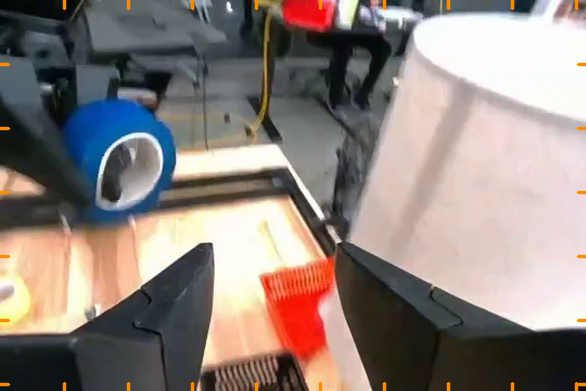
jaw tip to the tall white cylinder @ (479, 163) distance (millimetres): 95
